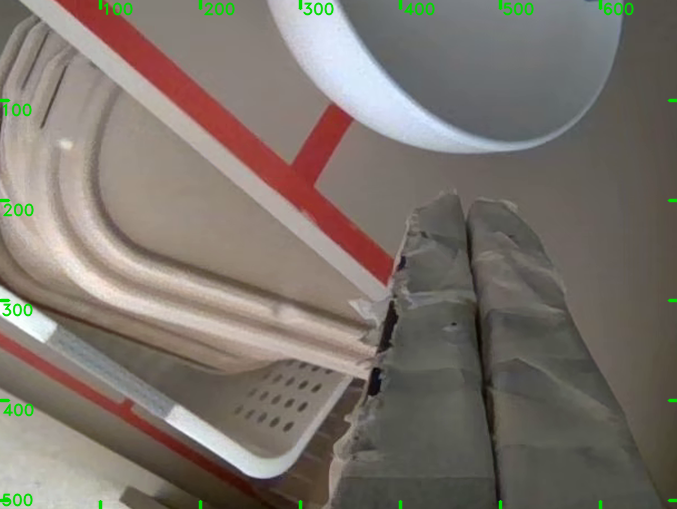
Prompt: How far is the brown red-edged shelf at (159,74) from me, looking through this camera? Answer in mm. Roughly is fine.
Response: 203 mm

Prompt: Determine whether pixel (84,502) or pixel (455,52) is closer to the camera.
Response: pixel (455,52)

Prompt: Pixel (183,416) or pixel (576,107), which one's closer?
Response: pixel (576,107)

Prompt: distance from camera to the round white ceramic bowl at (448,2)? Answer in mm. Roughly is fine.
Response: 226 mm

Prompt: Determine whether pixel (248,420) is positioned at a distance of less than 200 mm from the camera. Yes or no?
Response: no

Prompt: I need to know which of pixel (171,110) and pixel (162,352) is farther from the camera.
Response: pixel (162,352)

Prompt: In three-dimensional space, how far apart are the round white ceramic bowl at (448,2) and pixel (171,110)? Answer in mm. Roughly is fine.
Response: 91 mm

